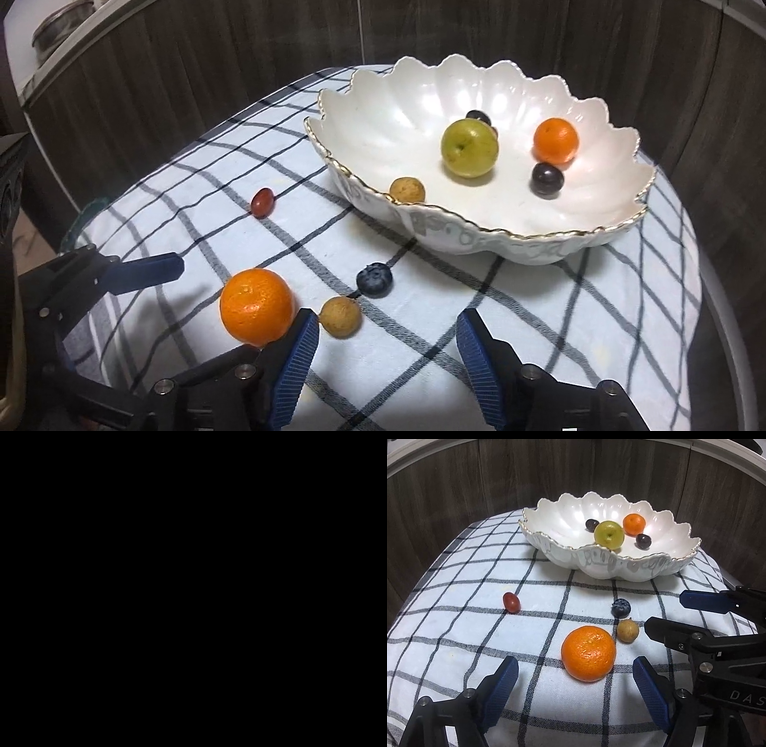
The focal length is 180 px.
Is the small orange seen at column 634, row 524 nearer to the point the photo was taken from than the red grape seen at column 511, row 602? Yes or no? no
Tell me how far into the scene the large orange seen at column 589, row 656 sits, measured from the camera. The camera is separated from the large orange seen at column 589, row 656 by 117 mm.
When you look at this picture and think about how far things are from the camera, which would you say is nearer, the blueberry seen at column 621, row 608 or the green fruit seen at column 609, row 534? Checking the blueberry seen at column 621, row 608 against the green fruit seen at column 609, row 534, the one with less depth is the blueberry.
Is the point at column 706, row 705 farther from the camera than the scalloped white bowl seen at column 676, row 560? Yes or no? no
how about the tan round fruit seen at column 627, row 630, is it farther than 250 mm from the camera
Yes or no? no
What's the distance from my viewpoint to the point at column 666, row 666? The point at column 666, row 666 is at a depth of 140 mm.
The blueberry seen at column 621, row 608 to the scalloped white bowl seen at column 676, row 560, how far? The estimated distance from the scalloped white bowl seen at column 676, row 560 to the blueberry seen at column 621, row 608 is 84 mm.
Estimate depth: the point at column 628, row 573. The distance between the lens and the point at column 628, row 573 is 184 mm.
